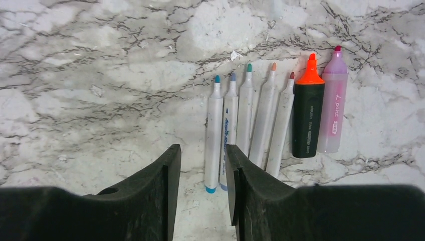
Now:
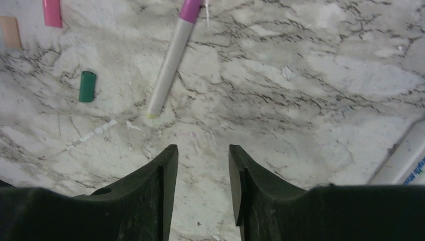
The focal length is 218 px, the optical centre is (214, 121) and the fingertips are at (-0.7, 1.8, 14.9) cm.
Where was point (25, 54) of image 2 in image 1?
out of view
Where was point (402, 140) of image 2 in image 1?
[207, 113]
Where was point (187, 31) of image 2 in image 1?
out of view
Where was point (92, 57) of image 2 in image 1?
out of view
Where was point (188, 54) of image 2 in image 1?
out of view
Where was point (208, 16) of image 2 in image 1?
out of view
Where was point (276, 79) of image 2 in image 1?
[90, 99]
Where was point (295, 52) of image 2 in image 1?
[95, 72]
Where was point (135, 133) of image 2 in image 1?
out of view
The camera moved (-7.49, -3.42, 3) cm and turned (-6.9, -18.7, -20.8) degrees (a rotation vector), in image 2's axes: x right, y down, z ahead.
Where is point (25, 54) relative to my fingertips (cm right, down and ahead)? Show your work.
Same point in image 1: out of view, so can't triangulate
Depth by eye ~ 23.2 cm
Right of the camera ~ -20.3 cm
Down from the camera ~ -7.2 cm
From the fingertips = (right, down, depth) - fingertips = (-20.3, -7.2, 23.2) - (-0.7, 1.8, 14.9) = (-19.6, -9.0, 8.3) cm
Between the fingers? no
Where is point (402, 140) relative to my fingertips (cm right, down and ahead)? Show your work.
Same point in image 1: (207, 113)
Lens distortion: small
With the camera's turn undone = (207, 113) rotated by (6.9, 18.7, 20.8) degrees = (287, 97)
Disparity in x = 287 - 402 = -115 px
Pixels from centre = 287 - 214 = 73 px
Depth = (focal length * move right - pixels from centre * move ahead) / disparity = (218 * (-7.49) - 73 * 3) / (-115) = (-1632.82 - 219) / (-115) = -1851.82 / (-115) = 16.1 cm
Right of the camera ~ 14.1 cm
Down from the camera ~ 1.4 cm
From the fingertips = (right, down, depth) - fingertips = (14.1, 1.4, 16.1) - (-0.7, 1.8, 14.9) = (14.8, -0.4, 1.2) cm
Between the fingers? no
